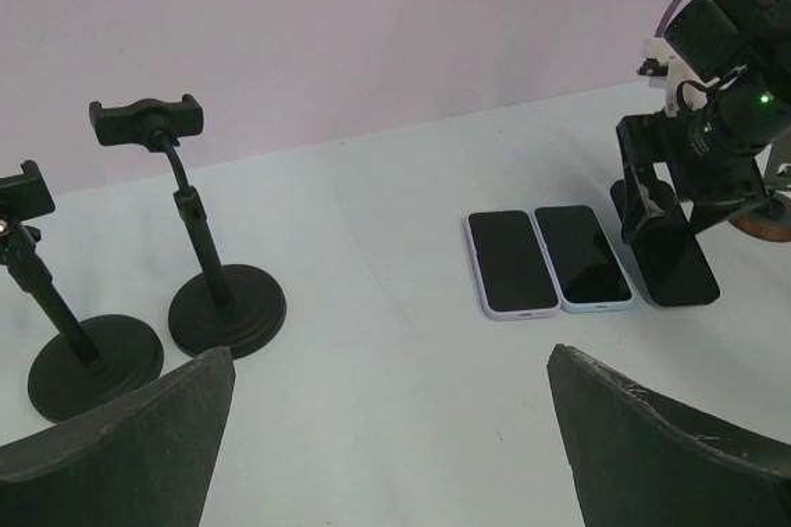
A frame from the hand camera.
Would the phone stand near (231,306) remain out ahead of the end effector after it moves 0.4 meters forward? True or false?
False
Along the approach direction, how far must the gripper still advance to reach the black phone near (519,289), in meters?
0.256 meters
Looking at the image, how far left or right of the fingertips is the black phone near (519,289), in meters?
Right by 0.124 meters
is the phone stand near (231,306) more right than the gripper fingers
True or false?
False
